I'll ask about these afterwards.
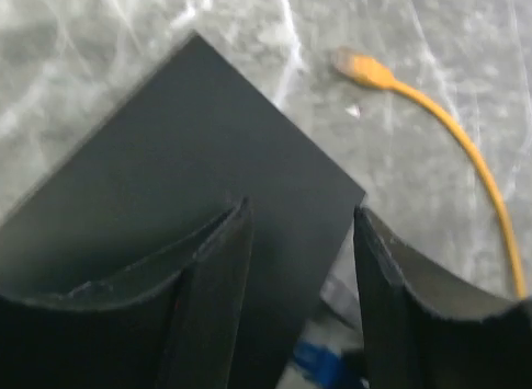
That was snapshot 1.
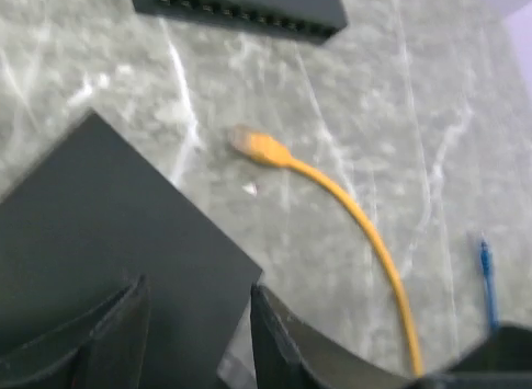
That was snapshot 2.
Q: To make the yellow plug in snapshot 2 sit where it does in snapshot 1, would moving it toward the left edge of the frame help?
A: no
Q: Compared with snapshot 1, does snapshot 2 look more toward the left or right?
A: right
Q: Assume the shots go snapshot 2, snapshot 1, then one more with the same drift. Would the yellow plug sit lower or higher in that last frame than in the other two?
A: higher
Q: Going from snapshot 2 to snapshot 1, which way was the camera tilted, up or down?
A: down
